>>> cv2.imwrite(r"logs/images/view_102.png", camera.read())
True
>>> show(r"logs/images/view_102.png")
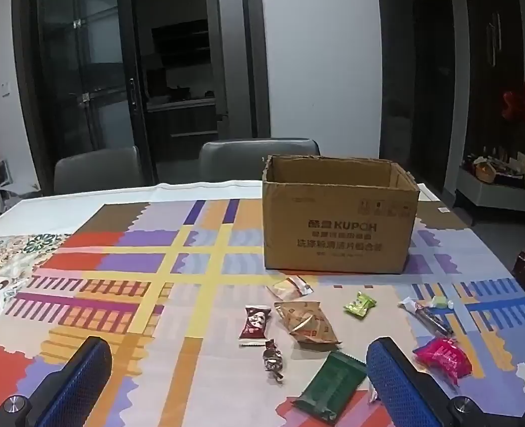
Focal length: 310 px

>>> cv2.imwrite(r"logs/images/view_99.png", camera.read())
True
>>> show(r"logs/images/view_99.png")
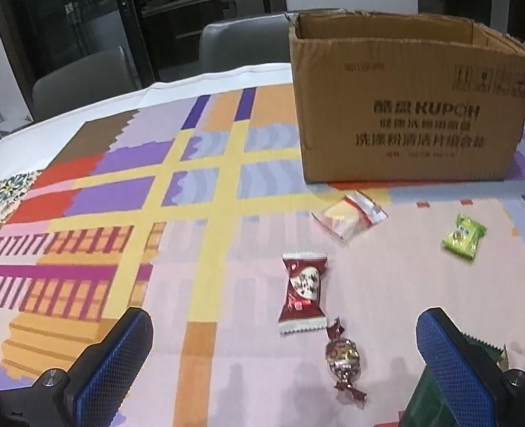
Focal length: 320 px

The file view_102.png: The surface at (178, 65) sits 3.443 meters from the camera.
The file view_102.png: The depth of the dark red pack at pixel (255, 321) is 0.371 meters.
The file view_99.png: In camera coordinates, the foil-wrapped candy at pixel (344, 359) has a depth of 0.181 meters.
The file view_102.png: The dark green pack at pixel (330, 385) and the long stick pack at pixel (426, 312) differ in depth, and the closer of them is the dark green pack.
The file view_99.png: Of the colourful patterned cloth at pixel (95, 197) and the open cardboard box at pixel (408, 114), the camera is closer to the open cardboard box.
